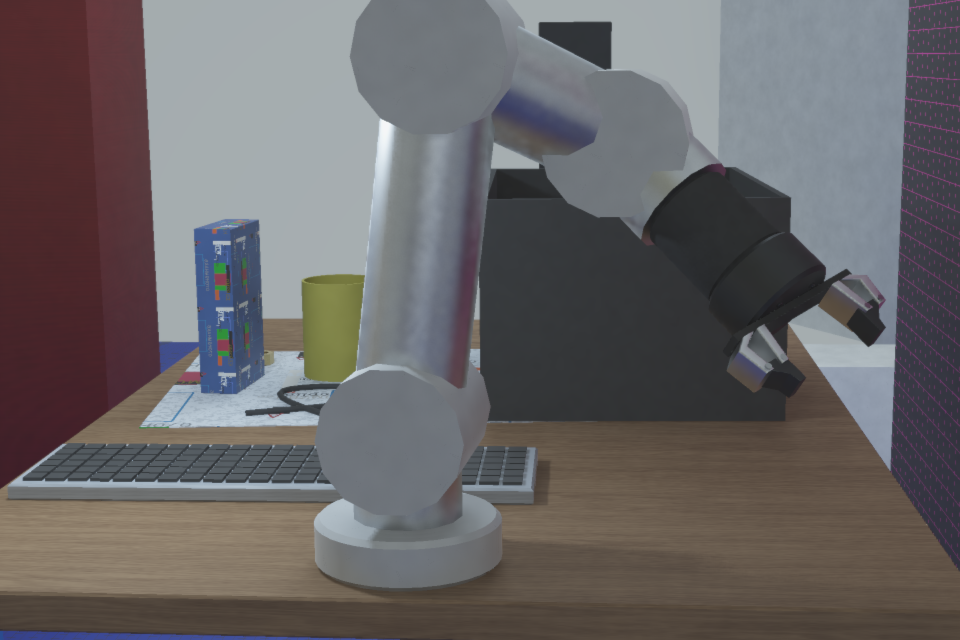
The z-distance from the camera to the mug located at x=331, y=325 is 164 centimeters.
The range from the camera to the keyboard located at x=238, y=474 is 123 centimeters.
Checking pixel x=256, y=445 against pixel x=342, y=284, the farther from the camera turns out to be pixel x=342, y=284.
